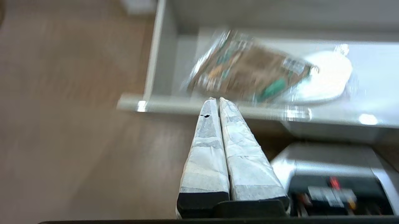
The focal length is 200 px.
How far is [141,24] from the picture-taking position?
1175 mm

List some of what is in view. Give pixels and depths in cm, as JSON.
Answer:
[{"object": "packet", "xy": [246, 71], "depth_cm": 51.8}]

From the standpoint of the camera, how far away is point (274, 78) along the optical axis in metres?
0.485

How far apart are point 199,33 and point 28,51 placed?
47.15 inches

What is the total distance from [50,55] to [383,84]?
1.562 m

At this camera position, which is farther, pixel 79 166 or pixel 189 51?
pixel 79 166

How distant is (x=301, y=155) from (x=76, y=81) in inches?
46.50

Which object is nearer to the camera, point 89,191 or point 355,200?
point 355,200

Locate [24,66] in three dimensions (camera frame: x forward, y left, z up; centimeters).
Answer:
(120.7, 104.9, 29.3)

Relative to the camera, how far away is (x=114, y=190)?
99.1 cm

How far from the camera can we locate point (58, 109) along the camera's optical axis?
1.118 m

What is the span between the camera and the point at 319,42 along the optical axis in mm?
589

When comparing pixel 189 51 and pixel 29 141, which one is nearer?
pixel 189 51

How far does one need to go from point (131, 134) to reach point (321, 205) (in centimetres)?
85.3

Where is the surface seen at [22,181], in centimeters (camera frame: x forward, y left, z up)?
(104.6, 92.1, -34.4)

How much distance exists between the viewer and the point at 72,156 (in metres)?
1.058

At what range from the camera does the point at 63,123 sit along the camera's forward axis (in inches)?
43.22

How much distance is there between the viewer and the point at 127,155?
1.016m
